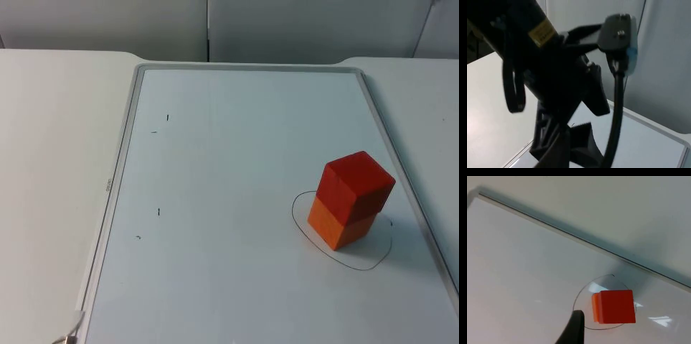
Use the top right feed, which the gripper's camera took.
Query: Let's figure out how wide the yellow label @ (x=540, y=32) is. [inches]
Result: 0.6 inches.
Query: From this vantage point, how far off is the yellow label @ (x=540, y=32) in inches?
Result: 6.7 inches.
